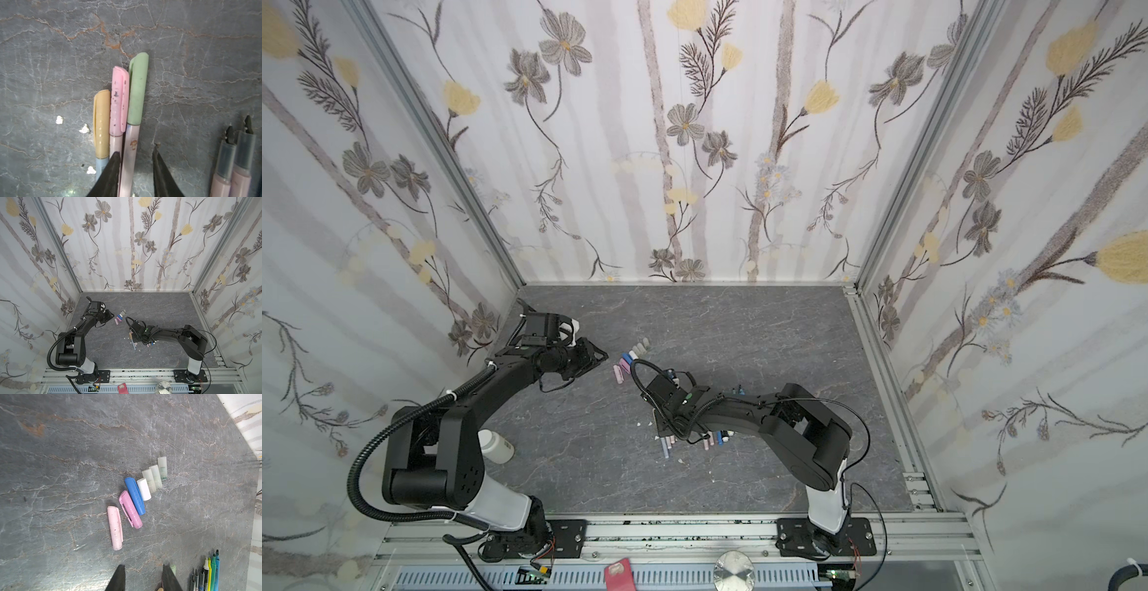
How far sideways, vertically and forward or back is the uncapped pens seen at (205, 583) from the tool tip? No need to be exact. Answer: 6 in right / 10 in down / 6 in forward
